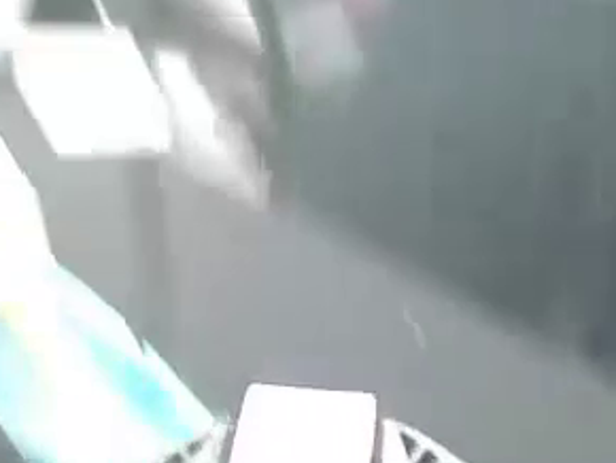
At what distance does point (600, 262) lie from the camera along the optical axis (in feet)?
2.724

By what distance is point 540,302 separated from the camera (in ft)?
2.854

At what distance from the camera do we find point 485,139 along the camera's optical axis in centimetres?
82.9

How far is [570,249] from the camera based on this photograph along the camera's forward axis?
83.5 cm

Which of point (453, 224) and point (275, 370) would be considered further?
point (453, 224)

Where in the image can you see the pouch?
[90, 376]

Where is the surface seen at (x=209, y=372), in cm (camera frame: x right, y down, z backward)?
(-5.5, 7.8, -53.2)

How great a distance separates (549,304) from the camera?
866 mm

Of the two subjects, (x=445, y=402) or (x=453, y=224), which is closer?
(x=445, y=402)

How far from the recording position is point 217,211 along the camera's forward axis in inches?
27.16

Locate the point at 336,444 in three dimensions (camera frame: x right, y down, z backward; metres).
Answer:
(0.004, 0.027, -0.122)

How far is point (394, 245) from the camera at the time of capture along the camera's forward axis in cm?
92.5

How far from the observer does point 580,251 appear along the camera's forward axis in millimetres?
832

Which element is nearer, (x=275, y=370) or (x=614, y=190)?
(x=275, y=370)

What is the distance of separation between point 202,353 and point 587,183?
0.407 metres

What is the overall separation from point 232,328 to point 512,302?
39.5 centimetres

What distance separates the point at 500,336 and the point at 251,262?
16.9cm

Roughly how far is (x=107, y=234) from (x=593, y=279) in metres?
0.432
